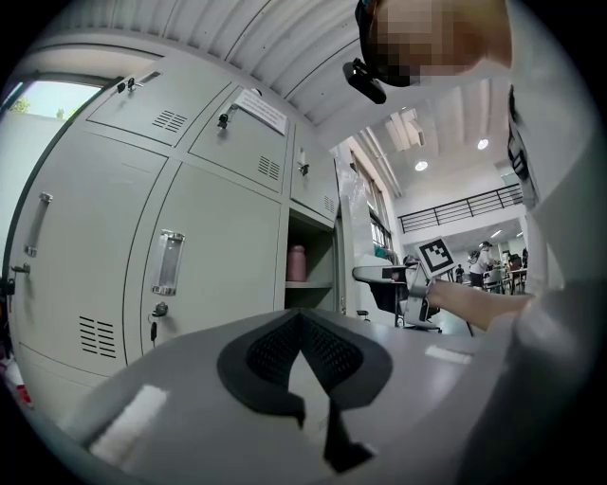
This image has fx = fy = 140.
[INFO] depth at point (211, 303): 22.3 cm.
[INFO] point (383, 334) camera range: 6.5 cm.
[INFO] point (380, 241) distance to camera: 391.5 cm.
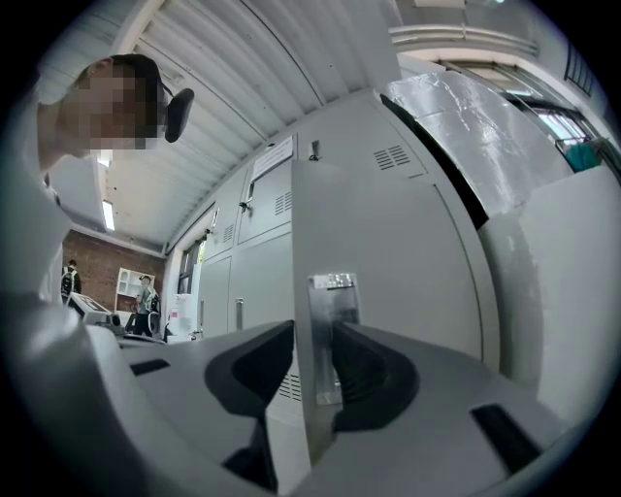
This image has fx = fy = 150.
[INFO] depth at point (364, 125): 33.3 cm.
[INFO] point (212, 314) camera range: 44.4 cm.
[INFO] point (285, 352) distance to camera: 9.2 cm.
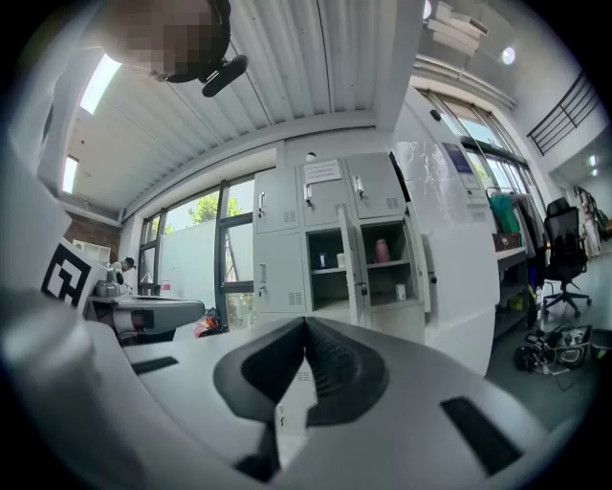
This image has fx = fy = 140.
[INFO] depth at point (213, 175): 172.1 cm.
[INFO] point (229, 302) camera range: 161.3 cm.
[INFO] point (283, 245) distance to camera: 77.8 cm.
